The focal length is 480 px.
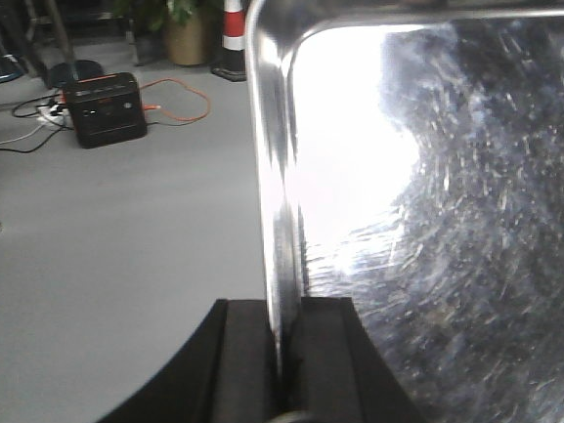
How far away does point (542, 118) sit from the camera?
0.209 m

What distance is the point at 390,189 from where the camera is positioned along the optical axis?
0.612ft

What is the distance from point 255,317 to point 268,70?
10.6cm

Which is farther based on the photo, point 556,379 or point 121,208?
point 121,208

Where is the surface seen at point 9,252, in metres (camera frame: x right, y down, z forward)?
(-0.978, 0.147, 1.744)

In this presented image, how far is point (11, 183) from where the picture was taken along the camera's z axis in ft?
6.653

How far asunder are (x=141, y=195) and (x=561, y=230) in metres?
1.871

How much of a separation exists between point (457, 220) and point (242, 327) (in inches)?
4.50

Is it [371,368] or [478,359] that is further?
[478,359]

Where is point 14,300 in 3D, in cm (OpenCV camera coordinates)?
(-86.5, 28.6, 157.6)

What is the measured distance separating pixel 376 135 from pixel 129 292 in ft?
4.937

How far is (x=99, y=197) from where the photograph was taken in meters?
1.938

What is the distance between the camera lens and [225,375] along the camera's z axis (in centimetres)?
9.5

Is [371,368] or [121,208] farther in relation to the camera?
[121,208]

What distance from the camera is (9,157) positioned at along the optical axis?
7.107 feet

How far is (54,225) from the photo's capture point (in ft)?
5.970

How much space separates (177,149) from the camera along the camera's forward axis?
7.243 ft

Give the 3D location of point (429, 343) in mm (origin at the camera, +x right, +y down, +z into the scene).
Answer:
(54, 48, 181)

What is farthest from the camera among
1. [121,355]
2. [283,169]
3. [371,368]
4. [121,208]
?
[121,208]

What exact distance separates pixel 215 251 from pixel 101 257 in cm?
39.0

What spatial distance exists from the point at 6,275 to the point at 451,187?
70.92 inches

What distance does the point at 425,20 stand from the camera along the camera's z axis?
8.18 inches

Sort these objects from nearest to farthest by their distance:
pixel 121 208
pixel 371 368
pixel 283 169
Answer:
1. pixel 371 368
2. pixel 283 169
3. pixel 121 208
